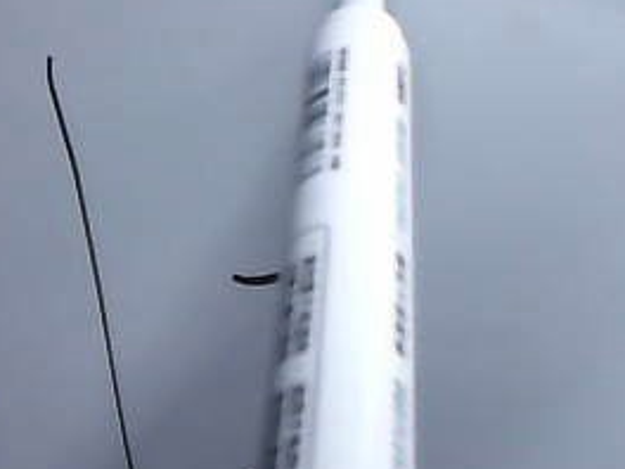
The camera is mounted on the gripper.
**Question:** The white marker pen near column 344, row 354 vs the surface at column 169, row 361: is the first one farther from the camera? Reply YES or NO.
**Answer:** NO.

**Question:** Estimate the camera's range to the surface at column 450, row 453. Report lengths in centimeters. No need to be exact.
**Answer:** 20 centimeters.

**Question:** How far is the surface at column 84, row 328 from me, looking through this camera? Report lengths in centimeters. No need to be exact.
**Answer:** 23 centimeters.

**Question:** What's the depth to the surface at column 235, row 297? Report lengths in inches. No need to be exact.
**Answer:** 8 inches.

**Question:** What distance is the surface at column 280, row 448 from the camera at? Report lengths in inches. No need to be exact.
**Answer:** 4 inches.

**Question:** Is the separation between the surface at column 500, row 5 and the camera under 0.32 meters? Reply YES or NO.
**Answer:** YES.

